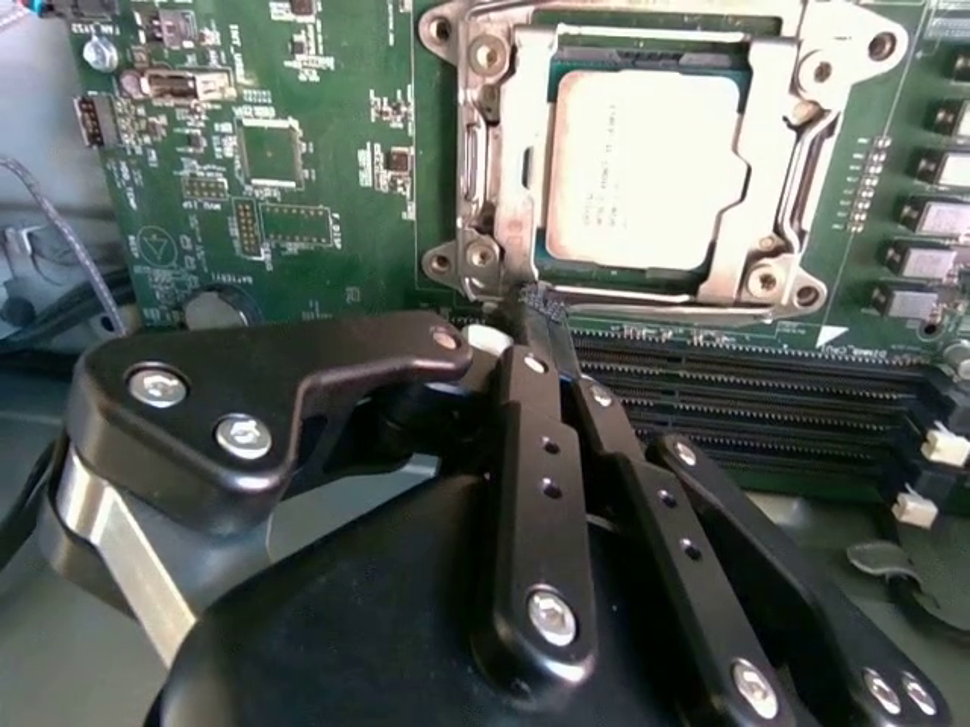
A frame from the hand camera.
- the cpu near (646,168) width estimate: 1.7 inches.
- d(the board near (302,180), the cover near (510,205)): 2.2 inches.
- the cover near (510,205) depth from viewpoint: 5.7 inches.
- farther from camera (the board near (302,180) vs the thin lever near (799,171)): The board.
